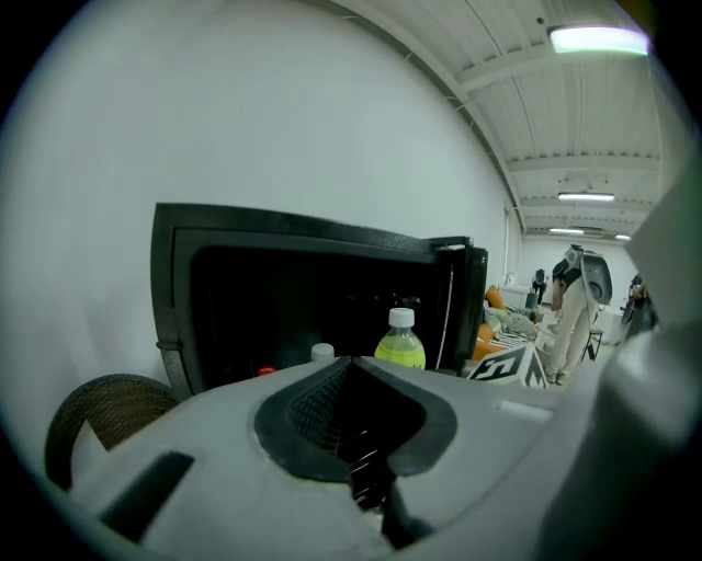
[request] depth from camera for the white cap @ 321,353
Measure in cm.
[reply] Roughly 27.0 centimetres.
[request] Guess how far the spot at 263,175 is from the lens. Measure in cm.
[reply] Roughly 42.8 centimetres.
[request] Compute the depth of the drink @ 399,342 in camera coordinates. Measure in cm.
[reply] Roughly 18.3 centimetres.
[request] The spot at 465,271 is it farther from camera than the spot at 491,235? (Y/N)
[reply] N.
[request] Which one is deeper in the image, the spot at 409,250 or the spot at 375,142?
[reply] The spot at 375,142.
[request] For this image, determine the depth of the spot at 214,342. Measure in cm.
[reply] Roughly 13.5 centimetres.
